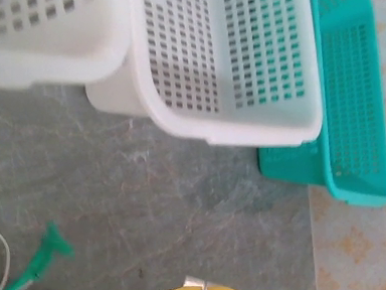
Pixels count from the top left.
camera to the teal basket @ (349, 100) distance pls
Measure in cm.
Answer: 64.9 cm.
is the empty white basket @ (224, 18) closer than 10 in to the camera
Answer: No.
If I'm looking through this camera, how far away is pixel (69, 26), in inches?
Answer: 8.9 in.
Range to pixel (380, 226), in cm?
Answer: 62.7 cm.
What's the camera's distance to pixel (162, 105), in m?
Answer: 0.233 m.
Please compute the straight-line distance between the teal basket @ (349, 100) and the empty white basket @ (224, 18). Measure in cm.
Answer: 29.6 cm.
